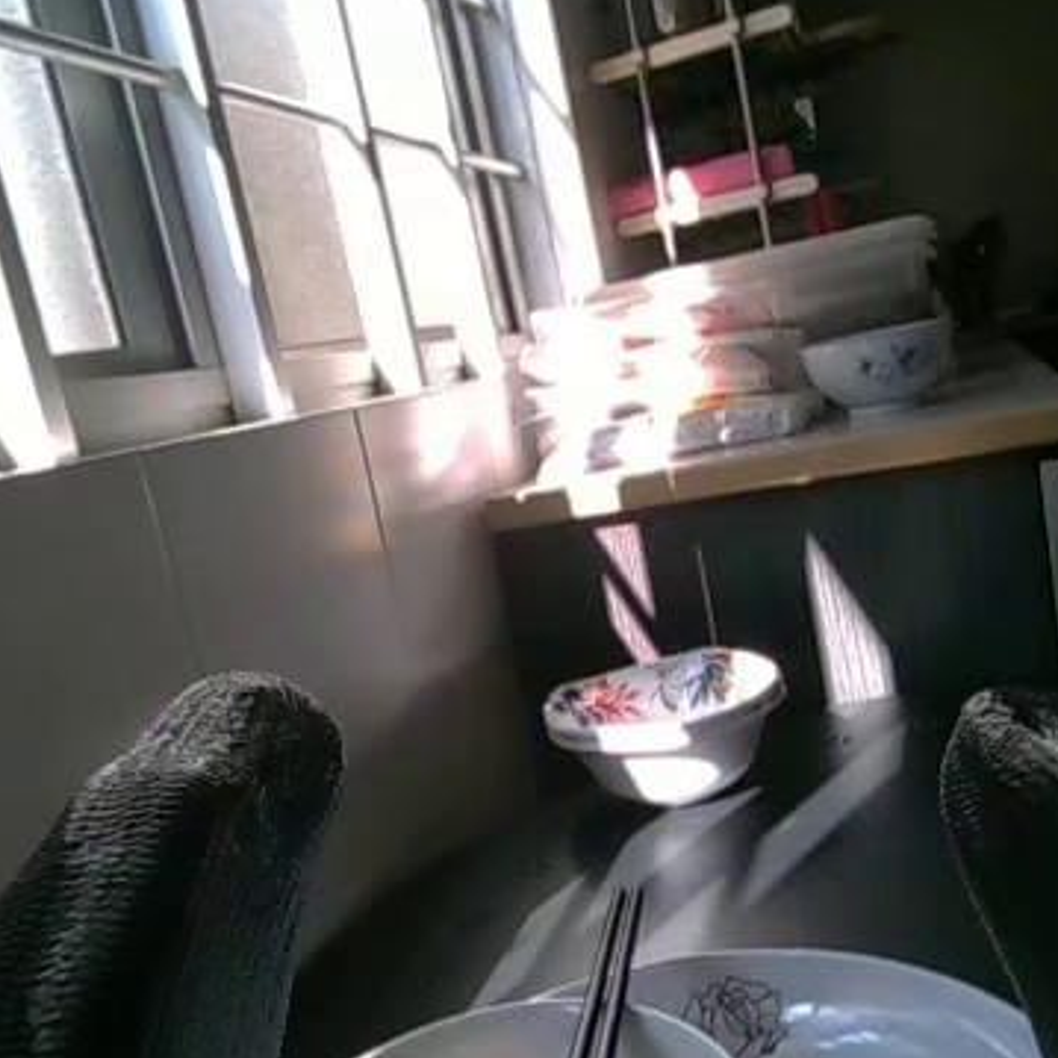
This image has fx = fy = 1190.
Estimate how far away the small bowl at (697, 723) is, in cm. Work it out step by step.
Physical size ≈ 11.4 cm
Edges: (578, 755), (780, 702)
Size in the image = sqrt((780 - 578)^2 + (755 - 702)^2) = 209 px
Distance from the camera = focal length * physical size / size in the image = 1190 * 11.4 / 209 = 64.9 cm
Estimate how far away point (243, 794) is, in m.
0.079
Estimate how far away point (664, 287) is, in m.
0.986
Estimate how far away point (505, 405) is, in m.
0.913
